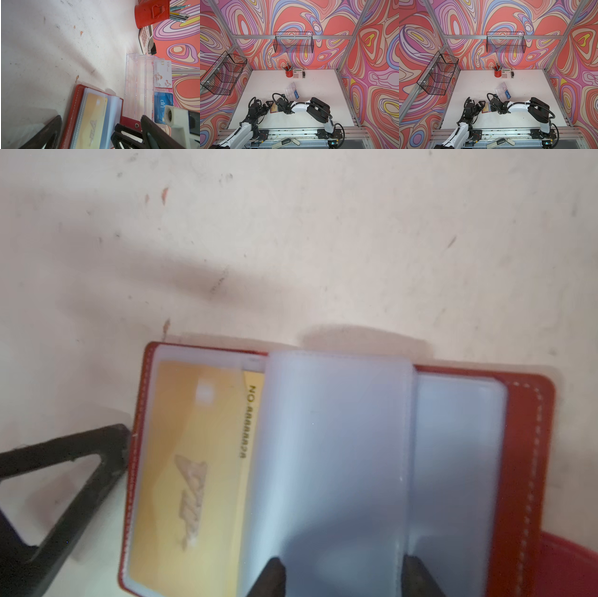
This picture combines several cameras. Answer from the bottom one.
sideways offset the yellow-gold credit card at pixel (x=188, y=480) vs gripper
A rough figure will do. left: 6 centimeters
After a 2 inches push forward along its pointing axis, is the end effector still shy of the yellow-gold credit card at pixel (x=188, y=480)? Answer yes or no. no
